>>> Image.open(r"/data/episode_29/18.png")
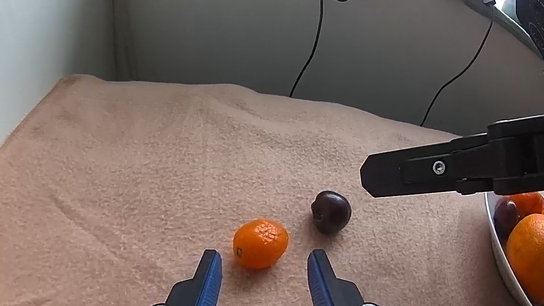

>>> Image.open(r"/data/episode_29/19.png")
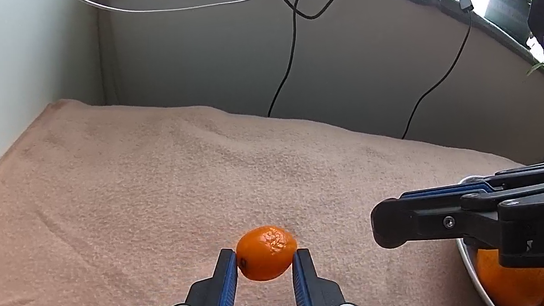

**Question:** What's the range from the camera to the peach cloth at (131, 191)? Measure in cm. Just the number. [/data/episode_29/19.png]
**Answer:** 18.2

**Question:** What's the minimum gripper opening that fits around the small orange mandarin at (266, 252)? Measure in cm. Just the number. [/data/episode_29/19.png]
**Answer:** 2.5

